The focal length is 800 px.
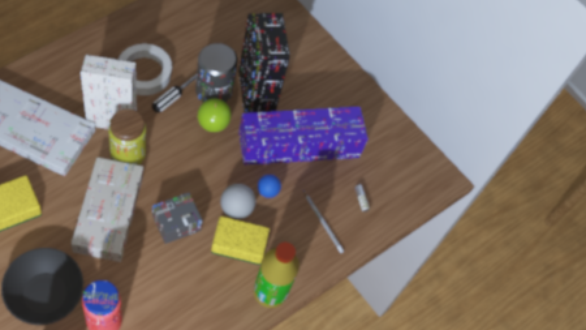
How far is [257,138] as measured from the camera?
146.2 cm

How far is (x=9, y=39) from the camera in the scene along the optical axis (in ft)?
8.030

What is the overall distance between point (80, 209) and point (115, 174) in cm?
9.0

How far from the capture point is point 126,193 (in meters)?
1.401

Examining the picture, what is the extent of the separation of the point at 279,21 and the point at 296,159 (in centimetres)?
25.9

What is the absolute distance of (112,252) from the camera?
52.90 inches

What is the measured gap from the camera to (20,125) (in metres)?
1.447

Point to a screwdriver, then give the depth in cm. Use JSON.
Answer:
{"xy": [169, 97], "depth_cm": 153.2}

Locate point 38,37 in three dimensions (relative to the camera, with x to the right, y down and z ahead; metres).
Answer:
(-0.805, -0.407, 2.469)

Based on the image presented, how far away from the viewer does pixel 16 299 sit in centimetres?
129.9

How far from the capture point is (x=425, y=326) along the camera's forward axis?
2.205 metres

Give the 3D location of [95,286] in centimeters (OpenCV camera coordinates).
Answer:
(-30.6, 18.9, 122.3)

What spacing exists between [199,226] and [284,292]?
0.198 metres

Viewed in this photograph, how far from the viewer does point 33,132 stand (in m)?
1.445

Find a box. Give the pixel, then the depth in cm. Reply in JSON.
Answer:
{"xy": [177, 218], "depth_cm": 138.6}

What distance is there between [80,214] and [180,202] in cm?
17.7
